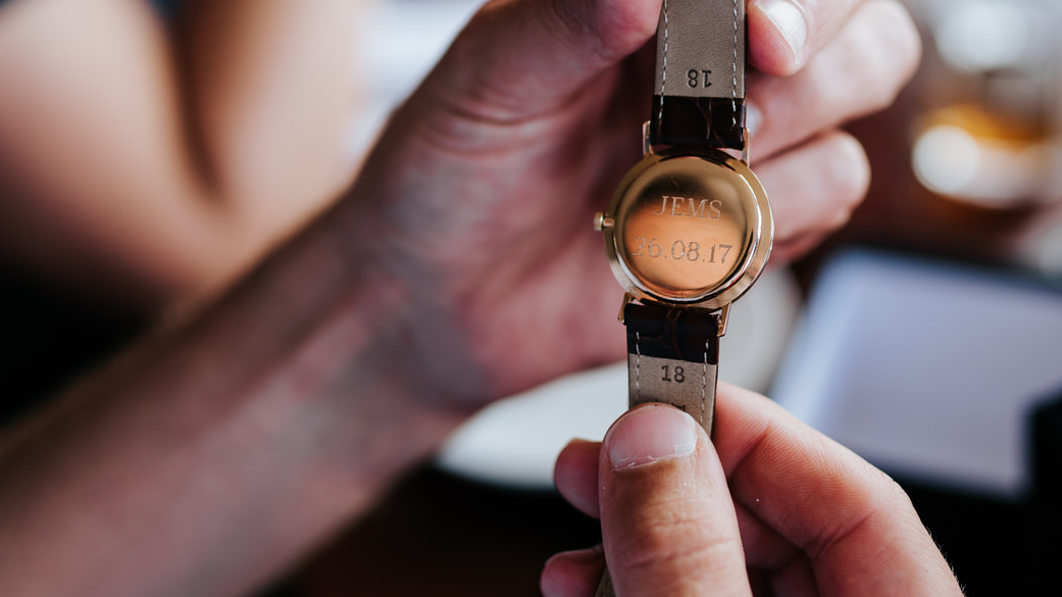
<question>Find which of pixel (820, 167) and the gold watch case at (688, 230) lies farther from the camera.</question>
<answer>pixel (820, 167)</answer>
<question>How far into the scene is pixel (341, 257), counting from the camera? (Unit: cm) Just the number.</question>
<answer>44.1</answer>
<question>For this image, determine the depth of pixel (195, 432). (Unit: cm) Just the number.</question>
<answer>44.8</answer>
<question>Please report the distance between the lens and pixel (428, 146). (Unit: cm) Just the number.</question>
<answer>39.8</answer>
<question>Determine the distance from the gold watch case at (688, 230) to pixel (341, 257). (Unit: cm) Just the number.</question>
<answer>17.9</answer>
